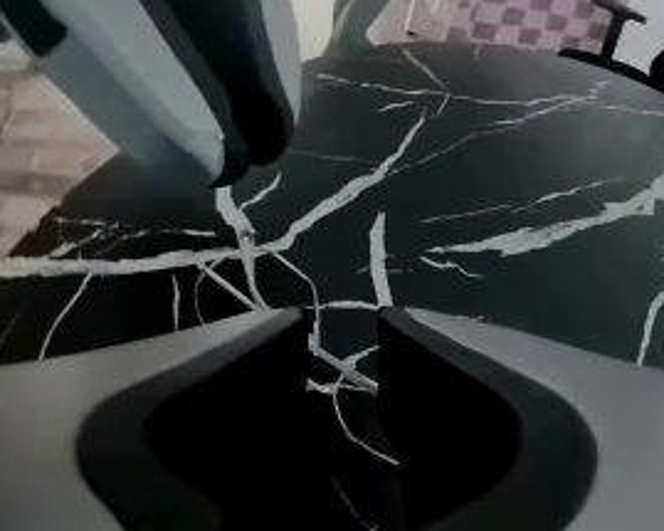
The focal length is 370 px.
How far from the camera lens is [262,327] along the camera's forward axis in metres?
0.11

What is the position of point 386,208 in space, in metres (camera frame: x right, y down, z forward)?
(0.030, -0.030, 0.203)

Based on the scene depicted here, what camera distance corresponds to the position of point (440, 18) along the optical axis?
1.10 metres

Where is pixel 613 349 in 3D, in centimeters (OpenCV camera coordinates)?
(14.1, 5.3, 17.2)

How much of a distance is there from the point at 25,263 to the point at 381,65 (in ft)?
0.94

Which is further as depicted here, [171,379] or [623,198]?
[623,198]

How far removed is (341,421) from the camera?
0.15 meters

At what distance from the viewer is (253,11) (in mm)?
90

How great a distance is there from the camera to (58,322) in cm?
15.1

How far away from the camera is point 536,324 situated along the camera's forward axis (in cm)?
17.7

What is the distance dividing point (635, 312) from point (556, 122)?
0.17 m

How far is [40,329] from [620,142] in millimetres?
418

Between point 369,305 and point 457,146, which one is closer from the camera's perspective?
point 369,305

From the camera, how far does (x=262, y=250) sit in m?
0.18

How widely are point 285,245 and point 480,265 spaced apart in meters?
0.10

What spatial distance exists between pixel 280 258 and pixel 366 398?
0.242 ft

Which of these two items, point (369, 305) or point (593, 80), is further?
point (593, 80)

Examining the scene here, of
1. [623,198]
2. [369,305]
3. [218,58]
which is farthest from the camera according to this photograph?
[623,198]

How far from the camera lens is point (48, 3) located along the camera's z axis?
52 millimetres

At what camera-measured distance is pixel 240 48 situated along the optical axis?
0.294 ft

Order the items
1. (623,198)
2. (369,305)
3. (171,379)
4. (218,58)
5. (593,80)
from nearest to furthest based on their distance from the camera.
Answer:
(171,379)
(218,58)
(369,305)
(623,198)
(593,80)

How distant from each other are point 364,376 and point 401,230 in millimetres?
77

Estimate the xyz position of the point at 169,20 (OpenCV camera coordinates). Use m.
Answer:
(-0.040, -0.054, 0.069)
